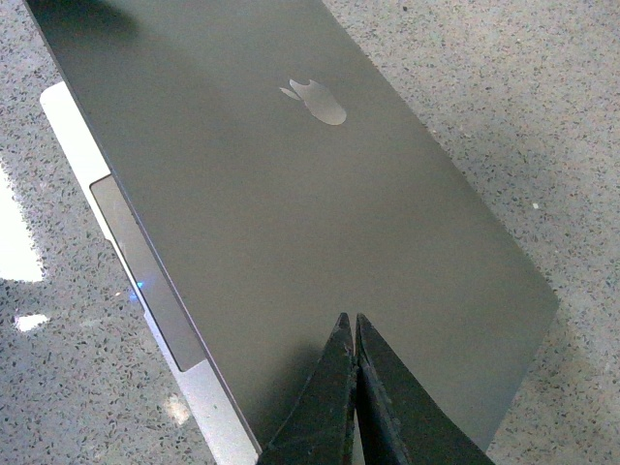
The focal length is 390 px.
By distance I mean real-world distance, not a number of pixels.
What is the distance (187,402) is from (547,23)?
39.0 centimetres

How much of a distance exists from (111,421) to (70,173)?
163 mm

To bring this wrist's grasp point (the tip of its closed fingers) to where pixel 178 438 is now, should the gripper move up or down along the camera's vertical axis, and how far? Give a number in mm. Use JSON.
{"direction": "down", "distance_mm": 91}

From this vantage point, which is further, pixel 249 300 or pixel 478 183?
pixel 478 183

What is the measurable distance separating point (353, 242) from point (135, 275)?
0.510 ft

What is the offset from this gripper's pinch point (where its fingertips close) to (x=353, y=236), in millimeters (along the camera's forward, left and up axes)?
(39, -8, 23)

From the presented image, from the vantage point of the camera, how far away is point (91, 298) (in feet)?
0.775

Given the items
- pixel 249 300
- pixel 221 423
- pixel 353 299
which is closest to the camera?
pixel 249 300

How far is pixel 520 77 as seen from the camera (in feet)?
0.972

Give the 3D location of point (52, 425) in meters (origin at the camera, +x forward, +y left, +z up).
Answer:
(0.215, 0.145, -0.106)

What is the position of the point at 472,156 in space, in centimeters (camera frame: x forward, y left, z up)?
(27.4, -11.6, 5.8)

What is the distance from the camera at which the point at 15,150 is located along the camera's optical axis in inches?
10.46

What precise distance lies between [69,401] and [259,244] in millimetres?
186

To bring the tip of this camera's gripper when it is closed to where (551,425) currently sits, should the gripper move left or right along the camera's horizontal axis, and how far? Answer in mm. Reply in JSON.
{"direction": "right", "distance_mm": 133}

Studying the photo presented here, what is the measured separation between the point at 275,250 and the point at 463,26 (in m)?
0.293

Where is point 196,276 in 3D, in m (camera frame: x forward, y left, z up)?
(0.101, 0.030, -0.010)

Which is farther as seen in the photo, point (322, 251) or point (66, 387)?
point (66, 387)

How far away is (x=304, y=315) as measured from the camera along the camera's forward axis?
111 mm

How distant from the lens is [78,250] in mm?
245

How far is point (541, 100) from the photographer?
290 mm

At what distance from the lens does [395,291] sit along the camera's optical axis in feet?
0.456

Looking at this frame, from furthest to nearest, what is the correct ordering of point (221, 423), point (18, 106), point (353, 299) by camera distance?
point (18, 106)
point (221, 423)
point (353, 299)

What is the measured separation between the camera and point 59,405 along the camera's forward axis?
0.716ft

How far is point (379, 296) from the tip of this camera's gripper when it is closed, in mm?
35

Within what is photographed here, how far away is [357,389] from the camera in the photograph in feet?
0.280

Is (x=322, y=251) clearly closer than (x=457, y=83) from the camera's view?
Yes

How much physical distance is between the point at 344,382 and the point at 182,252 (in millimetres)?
55
